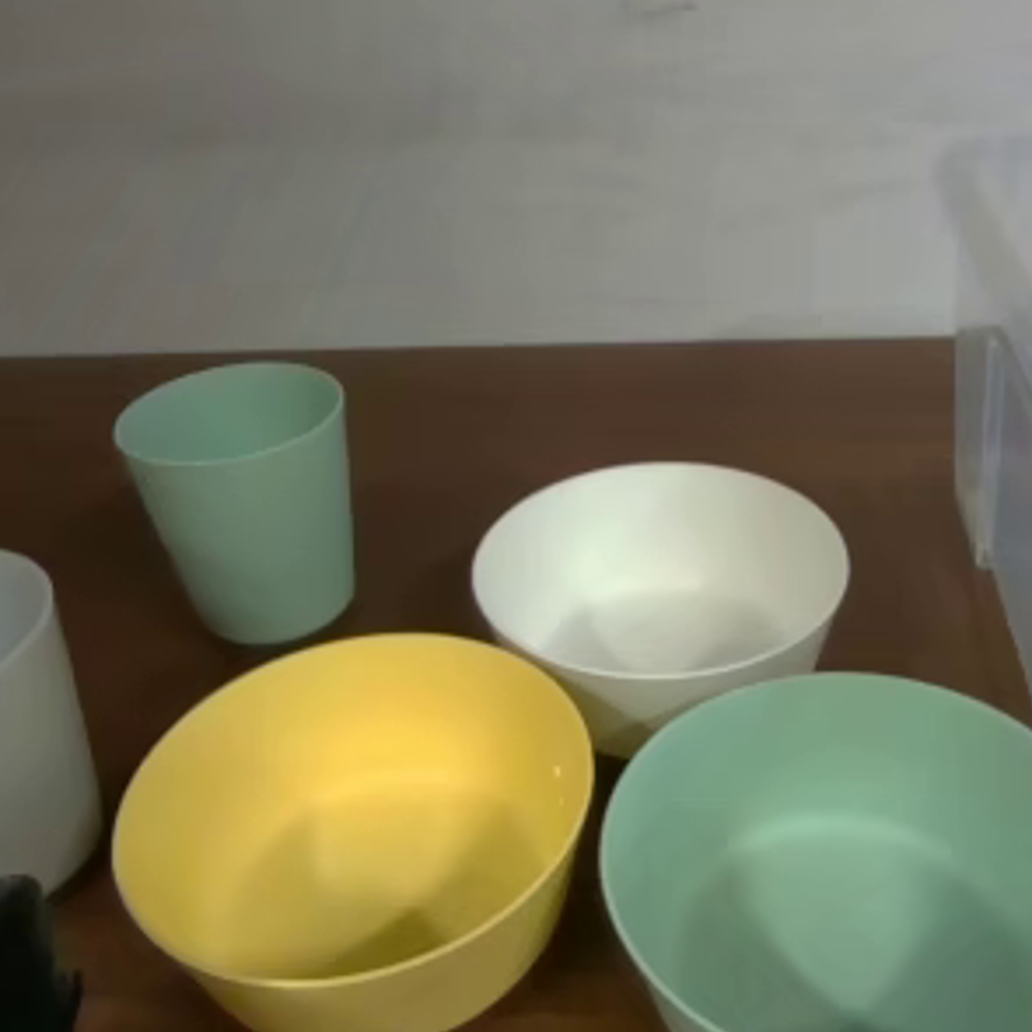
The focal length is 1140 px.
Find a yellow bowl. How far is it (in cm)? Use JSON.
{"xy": [362, 792], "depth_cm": 31.5}
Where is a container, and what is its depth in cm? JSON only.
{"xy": [869, 883], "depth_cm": 30.5}
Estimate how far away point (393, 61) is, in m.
0.561
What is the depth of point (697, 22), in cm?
54.1
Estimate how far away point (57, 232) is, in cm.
62.4
